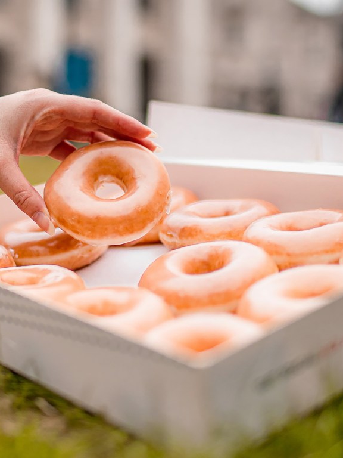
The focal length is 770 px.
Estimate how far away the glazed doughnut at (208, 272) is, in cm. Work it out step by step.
Edges: (139, 279), (278, 271)
Physical size: about 8.0 cm
Size in the image = sqrt((278 - 139)^2 + (279 - 271)^2) = 139 px
Depth = focal length * physical size / size in the image = 770 * 8.0 / 139 = 44.3 cm
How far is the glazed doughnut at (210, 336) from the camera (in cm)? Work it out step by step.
Edges: (143, 339), (263, 329)
Physical size: about 5.8 cm
Size in the image = sqrt((263 - 143)^2 + (339 - 329)^2) = 120 px
Depth = focal length * physical size / size in the image = 770 * 5.8 / 120 = 37.2 cm
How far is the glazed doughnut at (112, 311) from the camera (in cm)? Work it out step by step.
Edges: (66, 307), (169, 308)
Physical size: about 5.5 cm
Size in the image = sqrt((169 - 66)^2 + (308 - 307)^2) = 103 px
Depth = focal length * physical size / size in the image = 770 * 5.5 / 103 = 41.1 cm
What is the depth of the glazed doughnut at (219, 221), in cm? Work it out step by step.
Edges: (159, 229), (279, 212)
Physical size: about 9.1 cm
Size in the image = sqrt((279 - 159)^2 + (229 - 212)^2) = 121 px
Depth = focal length * physical size / size in the image = 770 * 9.1 / 121 = 57.9 cm
